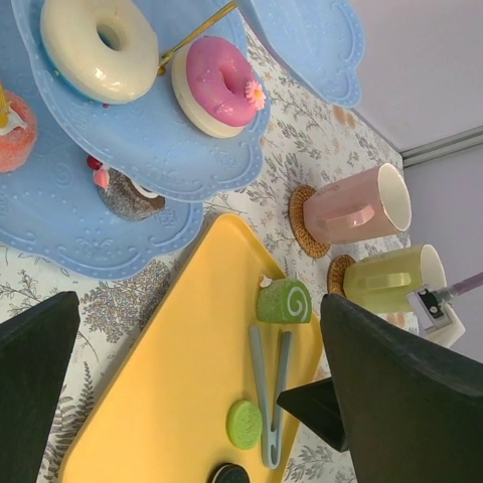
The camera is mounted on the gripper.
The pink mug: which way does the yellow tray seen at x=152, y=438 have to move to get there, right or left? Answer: Right.
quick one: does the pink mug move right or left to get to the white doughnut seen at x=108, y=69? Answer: Left.
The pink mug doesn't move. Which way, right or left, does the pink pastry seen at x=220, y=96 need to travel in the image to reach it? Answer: Right.
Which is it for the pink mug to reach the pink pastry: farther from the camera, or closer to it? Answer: Closer.
